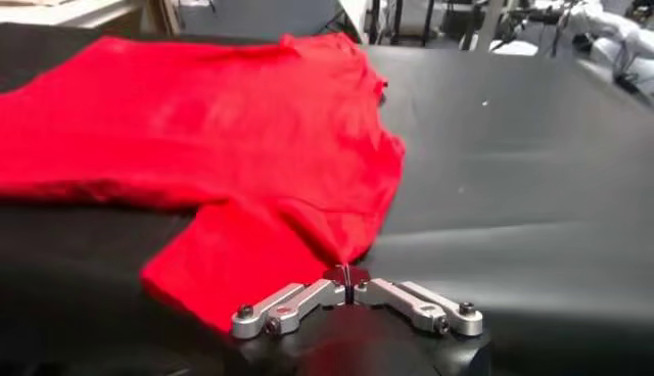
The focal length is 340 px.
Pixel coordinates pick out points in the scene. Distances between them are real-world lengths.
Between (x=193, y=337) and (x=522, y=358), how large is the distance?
235 mm

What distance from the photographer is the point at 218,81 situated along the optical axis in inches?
18.39

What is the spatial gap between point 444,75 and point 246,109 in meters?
0.350

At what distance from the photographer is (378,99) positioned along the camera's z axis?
48.0cm

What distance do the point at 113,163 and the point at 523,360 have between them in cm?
39.1

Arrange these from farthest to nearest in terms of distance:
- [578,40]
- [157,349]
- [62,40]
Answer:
[578,40], [62,40], [157,349]

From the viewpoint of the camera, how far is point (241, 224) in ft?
0.914

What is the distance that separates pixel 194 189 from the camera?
11.96 inches

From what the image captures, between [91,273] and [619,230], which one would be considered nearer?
[91,273]

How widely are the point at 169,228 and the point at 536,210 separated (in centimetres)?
34.1

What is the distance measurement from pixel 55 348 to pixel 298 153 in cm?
25.2

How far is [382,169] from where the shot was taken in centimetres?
34.2

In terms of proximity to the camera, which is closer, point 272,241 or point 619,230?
point 272,241

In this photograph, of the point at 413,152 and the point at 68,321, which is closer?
the point at 68,321

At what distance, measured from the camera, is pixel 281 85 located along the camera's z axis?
46.2 cm

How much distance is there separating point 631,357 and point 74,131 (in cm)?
54.7

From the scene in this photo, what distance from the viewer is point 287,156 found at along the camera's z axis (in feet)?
1.156

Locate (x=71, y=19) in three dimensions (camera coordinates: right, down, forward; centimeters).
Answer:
(-63.1, -42.4, 81.3)

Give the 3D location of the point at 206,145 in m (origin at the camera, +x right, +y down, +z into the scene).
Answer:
(-0.131, -0.052, 0.360)

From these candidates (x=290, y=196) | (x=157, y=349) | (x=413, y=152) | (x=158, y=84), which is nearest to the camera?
(x=157, y=349)

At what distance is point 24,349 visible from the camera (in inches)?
9.21

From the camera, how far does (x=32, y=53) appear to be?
576 millimetres

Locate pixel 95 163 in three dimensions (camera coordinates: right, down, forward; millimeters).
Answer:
(-229, -29, 326)
